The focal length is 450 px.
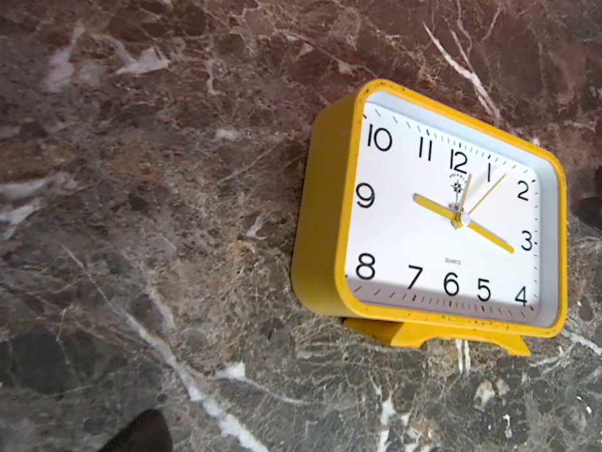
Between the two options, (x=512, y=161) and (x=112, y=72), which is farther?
(x=512, y=161)

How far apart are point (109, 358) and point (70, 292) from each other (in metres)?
0.026

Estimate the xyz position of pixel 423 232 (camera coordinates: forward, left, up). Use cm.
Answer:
(21.2, -6.0, -0.3)

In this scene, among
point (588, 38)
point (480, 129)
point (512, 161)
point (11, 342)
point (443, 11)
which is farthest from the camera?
point (588, 38)

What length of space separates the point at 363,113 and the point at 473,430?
176 millimetres

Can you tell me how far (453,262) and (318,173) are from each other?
7.9cm

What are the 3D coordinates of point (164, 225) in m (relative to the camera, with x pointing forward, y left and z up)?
(0.196, 0.052, 0.001)

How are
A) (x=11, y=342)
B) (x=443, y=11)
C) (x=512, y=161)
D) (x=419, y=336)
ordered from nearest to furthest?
(x=11, y=342) < (x=419, y=336) < (x=512, y=161) < (x=443, y=11)

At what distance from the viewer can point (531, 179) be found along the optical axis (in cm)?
24.7

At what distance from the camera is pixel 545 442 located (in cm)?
27.0

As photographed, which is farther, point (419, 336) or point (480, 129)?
point (480, 129)

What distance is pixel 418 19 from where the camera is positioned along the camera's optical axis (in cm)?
26.1

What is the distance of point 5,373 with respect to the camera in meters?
0.175

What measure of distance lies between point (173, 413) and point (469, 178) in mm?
165

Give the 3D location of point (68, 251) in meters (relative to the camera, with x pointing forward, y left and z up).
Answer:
(0.184, 0.081, -0.007)

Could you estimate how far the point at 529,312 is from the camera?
0.235 m

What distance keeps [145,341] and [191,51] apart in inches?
4.47

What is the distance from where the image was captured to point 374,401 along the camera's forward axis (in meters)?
0.226

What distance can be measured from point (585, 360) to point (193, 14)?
315mm

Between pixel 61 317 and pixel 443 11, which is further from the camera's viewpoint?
pixel 443 11

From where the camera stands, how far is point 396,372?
9.15 inches

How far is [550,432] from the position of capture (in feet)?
0.896

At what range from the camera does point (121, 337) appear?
0.188 m
